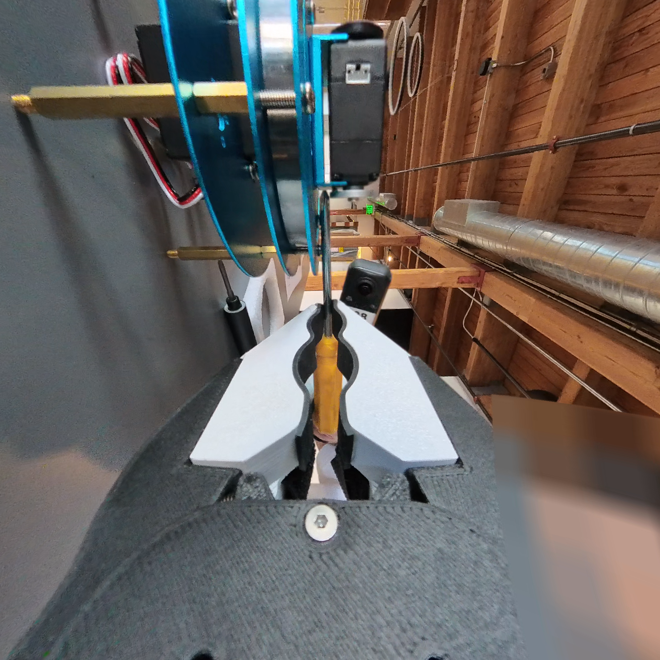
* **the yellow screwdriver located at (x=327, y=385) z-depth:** 15 centimeters
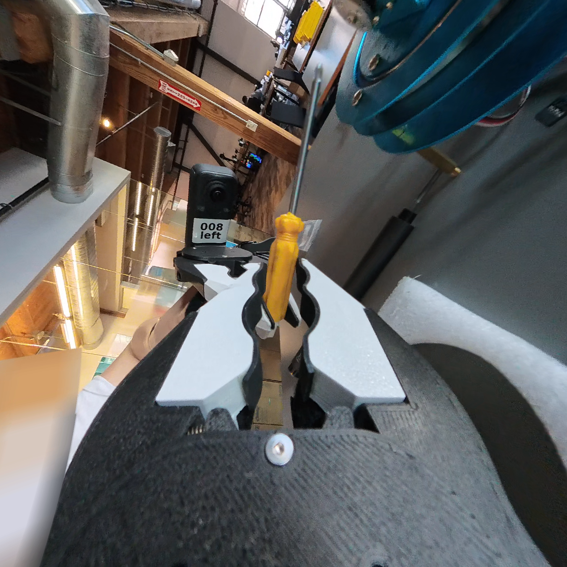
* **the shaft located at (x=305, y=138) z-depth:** 13 centimeters
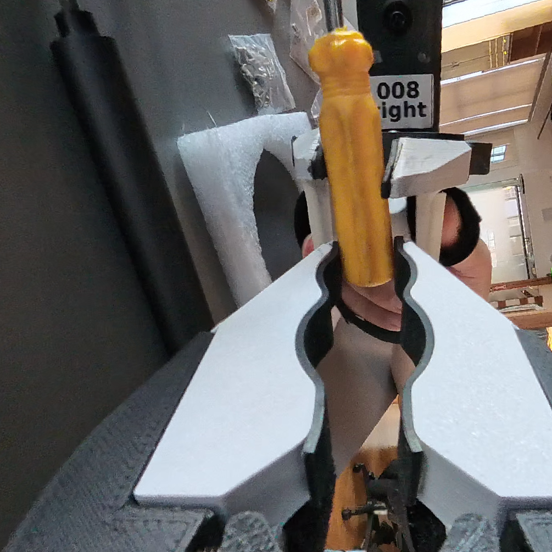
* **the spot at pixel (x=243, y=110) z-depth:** 22 centimeters
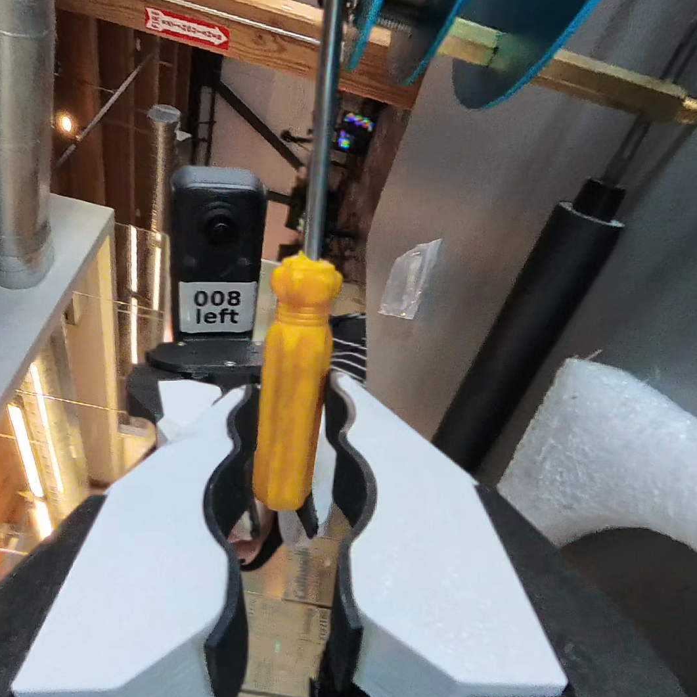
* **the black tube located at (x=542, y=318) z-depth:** 15 centimeters
